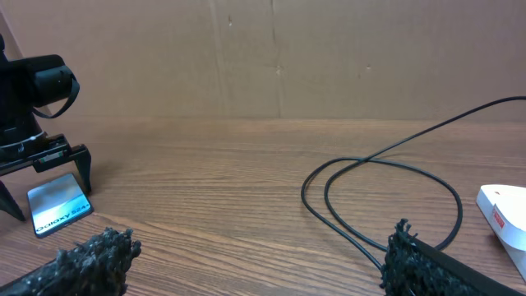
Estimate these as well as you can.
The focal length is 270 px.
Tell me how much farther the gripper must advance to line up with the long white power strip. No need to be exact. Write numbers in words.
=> Fifteen centimetres
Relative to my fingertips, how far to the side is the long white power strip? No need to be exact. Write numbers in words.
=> Right: twenty-four centimetres
